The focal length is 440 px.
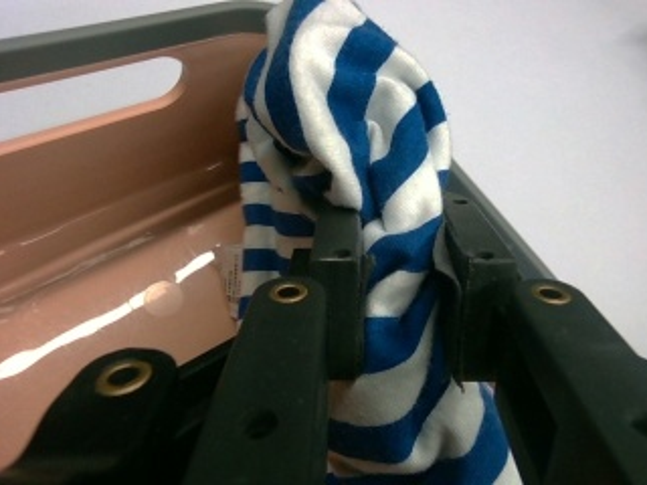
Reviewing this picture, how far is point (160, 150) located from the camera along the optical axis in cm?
19.7

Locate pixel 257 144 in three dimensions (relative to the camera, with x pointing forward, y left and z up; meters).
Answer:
(0.116, 0.017, 0.025)

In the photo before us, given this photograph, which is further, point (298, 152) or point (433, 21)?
point (433, 21)

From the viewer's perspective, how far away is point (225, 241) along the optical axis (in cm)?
21.7

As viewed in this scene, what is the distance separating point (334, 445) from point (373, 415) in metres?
0.014

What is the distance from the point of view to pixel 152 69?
25.3cm

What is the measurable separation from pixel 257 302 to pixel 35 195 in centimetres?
14.3

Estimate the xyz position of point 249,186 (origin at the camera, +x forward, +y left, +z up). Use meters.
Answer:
(0.132, 0.021, 0.016)

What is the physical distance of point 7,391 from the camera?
0.551ft

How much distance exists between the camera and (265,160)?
4.50 inches

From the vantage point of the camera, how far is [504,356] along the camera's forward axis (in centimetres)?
7.7

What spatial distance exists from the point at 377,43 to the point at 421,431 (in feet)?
0.304

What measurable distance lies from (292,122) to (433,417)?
0.241ft

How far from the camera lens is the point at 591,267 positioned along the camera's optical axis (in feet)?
0.943

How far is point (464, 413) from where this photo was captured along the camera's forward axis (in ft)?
0.321

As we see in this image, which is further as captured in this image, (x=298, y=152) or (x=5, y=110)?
(x=5, y=110)

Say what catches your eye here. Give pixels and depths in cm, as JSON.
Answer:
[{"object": "glossy basket floor", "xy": [85, 304], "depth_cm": 18.8}, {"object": "striped cloth", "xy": [358, 112], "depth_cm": 10.5}]

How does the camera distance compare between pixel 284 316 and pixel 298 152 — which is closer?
pixel 284 316
